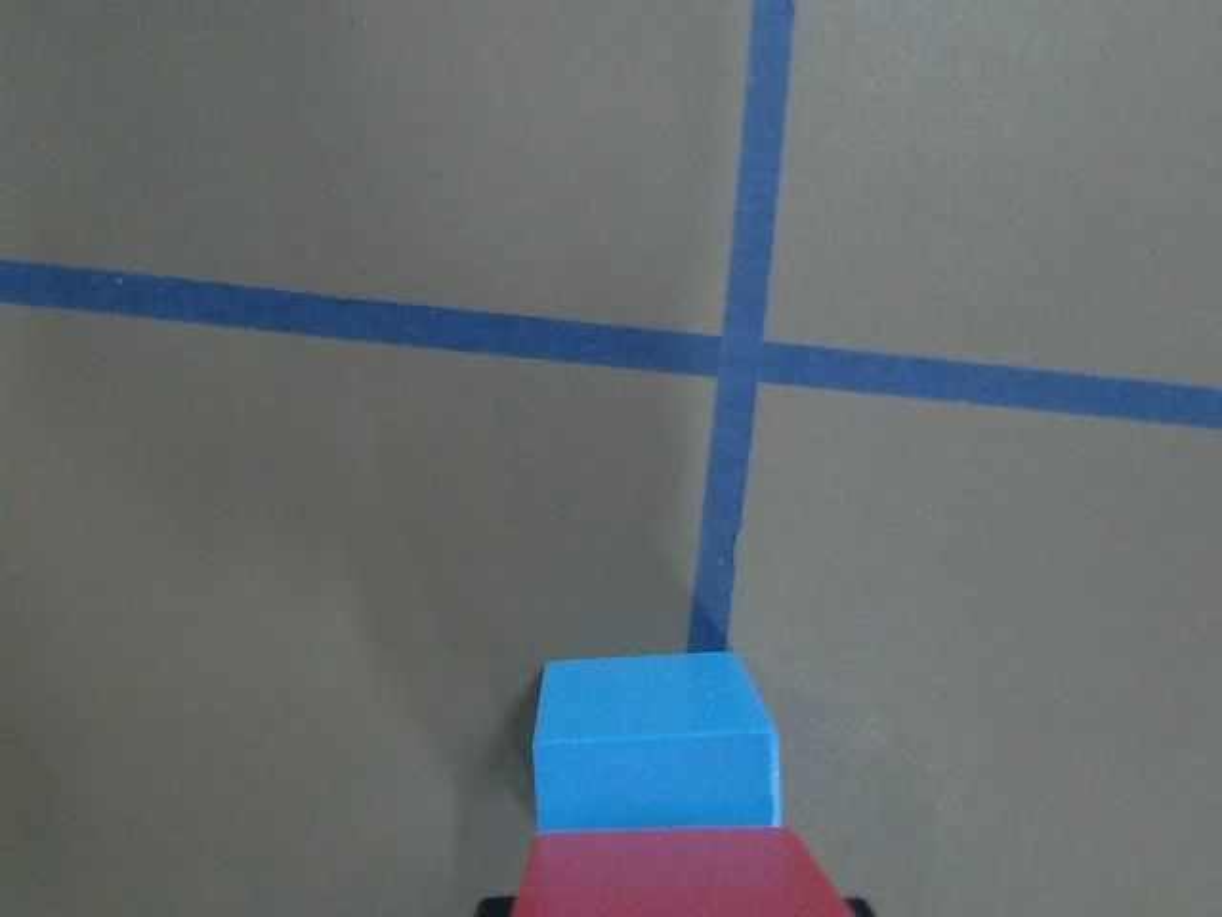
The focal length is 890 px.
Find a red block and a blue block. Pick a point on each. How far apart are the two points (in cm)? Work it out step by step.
Red block: at (673, 870), depth ~ 14.8 cm
Blue block: at (646, 740), depth ~ 17.0 cm
Gap across the image ~ 1.5 cm
Depth gap = 17.0 - 14.8 = 2.2 cm
Total distance = sqrt(gap across the image**2 + depth gap**2) = sqrt(1.5**2 + 2.2**2) = 2.7 cm
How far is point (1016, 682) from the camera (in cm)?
22.6
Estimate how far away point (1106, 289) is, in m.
0.216
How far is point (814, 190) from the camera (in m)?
0.210
